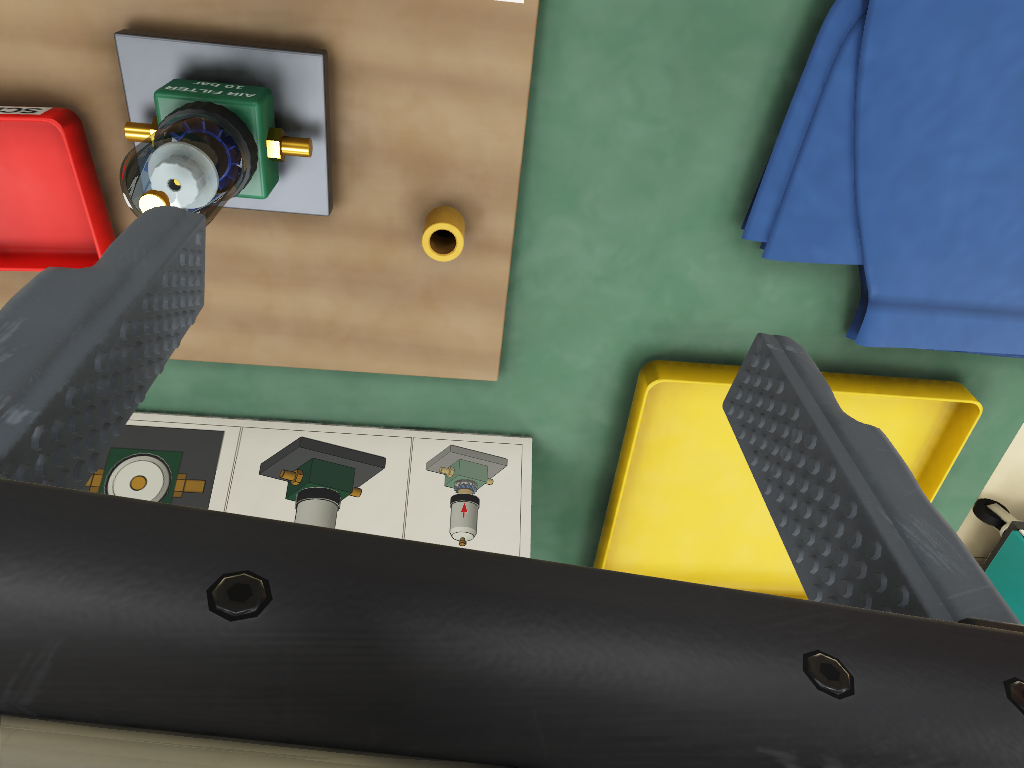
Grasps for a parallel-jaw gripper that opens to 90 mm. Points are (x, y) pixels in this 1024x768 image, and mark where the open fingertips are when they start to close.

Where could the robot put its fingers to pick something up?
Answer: [[409, 223], [477, 232]]

